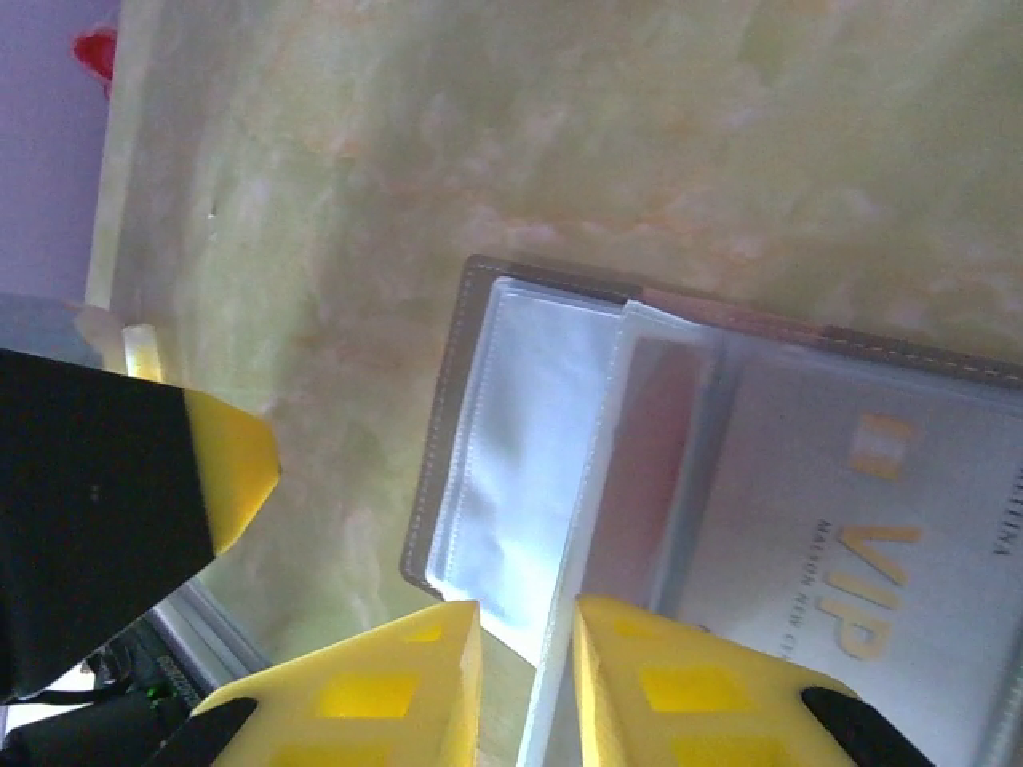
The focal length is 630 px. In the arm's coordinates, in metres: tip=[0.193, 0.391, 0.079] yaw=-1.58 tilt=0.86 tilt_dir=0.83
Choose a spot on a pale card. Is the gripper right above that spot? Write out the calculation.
Pale card: at (831, 560)
Going straight down, the gripper lands at: (695, 568)
Offset right in the image ≈ 0.028 m
Offset up in the image ≈ 0.004 m
Image right, in the arm's axes = (cos(yaw), sin(yaw)) = (cos(-1.58), sin(-1.58)) = (-0.009, -1.000)
Image up, in the arm's axes = (-sin(yaw), cos(yaw)) = (1.000, -0.009)
Move = offset right · image right + offset up · image up = 0.028 · (-0.009, -1.000) + 0.004 · (1.000, -0.009) = (0.004, -0.028) m
New position = tip + move = (0.193, 0.391) + (0.004, -0.028) = (0.197, 0.363) m
Length of the move = √(0.004² + (-0.028)²) = 0.028 m
Lined up (within 0.02 m)? 0.028 ≥ 0.02, so no
